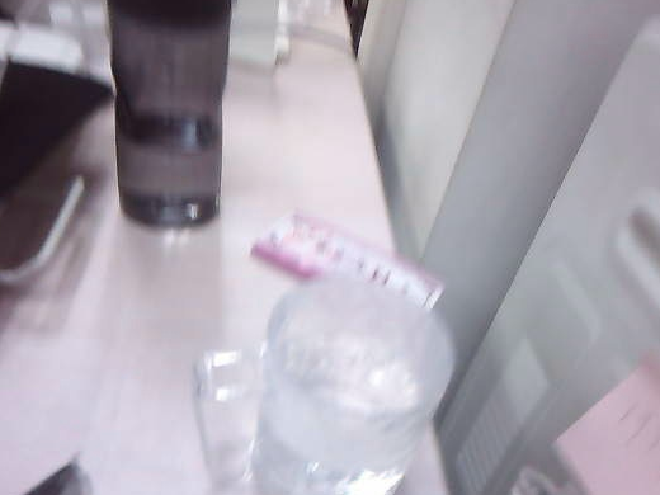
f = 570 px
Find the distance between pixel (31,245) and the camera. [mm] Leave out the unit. 383
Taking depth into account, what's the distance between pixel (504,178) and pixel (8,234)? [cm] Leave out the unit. 34.5
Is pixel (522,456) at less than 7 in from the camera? No
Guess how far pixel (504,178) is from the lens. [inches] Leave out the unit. 16.9
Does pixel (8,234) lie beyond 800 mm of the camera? No
